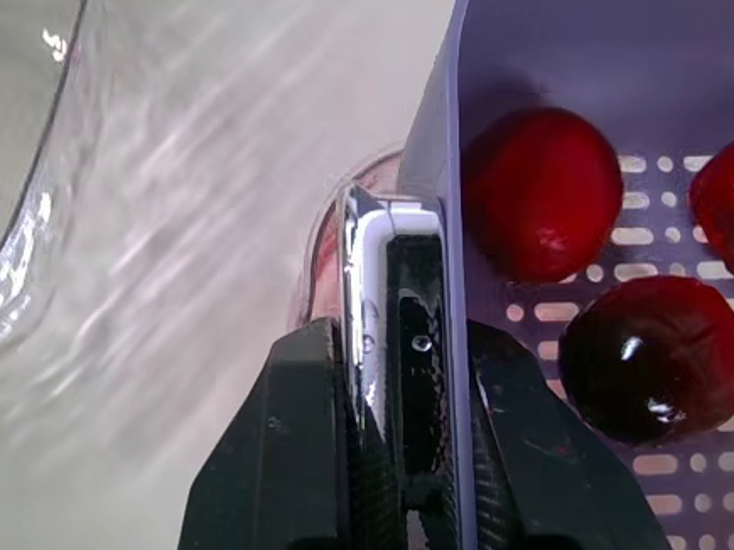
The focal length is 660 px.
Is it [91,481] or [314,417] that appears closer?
[314,417]

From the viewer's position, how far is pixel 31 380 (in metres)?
0.206

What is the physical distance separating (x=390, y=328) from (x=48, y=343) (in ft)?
0.579

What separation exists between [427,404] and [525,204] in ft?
0.181

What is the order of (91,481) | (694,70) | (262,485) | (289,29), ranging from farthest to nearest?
(289,29) → (91,481) → (694,70) → (262,485)

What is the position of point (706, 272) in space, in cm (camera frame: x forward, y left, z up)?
(14.0, -7.0, 0.1)

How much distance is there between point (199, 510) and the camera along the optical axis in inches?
2.34

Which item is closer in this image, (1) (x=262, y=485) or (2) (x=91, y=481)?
(1) (x=262, y=485)

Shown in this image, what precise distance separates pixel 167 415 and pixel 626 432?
14.8cm

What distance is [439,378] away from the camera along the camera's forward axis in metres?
0.070

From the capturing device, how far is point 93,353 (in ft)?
0.697

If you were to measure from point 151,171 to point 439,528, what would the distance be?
194mm

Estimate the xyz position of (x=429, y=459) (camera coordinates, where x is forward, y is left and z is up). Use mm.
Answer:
(68, -6, -19)

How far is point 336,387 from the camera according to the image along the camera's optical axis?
72 mm

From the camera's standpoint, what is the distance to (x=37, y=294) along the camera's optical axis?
212 millimetres

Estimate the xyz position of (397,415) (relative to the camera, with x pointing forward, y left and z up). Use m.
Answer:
(0.069, -0.003, -0.015)

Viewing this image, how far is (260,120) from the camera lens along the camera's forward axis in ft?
0.806

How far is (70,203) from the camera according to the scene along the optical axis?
22.1cm

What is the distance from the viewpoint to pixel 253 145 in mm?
243

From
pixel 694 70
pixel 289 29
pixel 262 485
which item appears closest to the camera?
pixel 262 485

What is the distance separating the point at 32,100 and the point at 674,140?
0.672ft

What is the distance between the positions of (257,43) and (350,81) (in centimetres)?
3.9

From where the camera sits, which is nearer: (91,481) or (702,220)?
(702,220)
